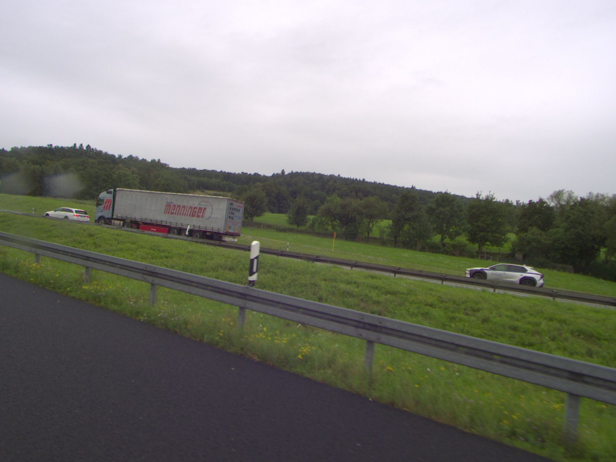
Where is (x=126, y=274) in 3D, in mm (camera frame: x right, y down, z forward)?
(-3300, 763, 6729)

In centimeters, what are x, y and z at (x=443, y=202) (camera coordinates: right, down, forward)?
(2458, -491, 7047)

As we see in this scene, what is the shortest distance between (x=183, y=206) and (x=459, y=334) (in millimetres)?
30461

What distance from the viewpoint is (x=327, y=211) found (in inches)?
2612

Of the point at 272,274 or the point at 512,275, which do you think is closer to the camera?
the point at 272,274

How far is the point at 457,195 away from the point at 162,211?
54884 millimetres

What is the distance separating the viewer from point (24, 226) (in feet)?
54.5

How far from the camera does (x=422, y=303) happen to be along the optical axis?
9.06 meters

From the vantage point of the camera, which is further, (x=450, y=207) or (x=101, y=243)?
(x=450, y=207)

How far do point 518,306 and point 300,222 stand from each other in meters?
60.1

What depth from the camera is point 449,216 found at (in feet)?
224

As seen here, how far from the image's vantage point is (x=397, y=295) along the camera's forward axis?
9.72 metres

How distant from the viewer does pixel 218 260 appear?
11.7m

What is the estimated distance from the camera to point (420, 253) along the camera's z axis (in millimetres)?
54475

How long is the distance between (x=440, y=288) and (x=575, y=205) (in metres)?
73.8

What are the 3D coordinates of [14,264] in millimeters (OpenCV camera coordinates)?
(-6858, 747, 8566)

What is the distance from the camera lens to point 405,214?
217 feet

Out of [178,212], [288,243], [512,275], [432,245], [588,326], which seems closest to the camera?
[588,326]

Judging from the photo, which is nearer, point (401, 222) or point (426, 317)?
point (426, 317)

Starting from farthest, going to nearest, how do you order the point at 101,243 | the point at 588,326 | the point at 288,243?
the point at 288,243
the point at 101,243
the point at 588,326

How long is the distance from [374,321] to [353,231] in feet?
193

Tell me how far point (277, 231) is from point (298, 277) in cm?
5585

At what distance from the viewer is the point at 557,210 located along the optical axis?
72647 mm
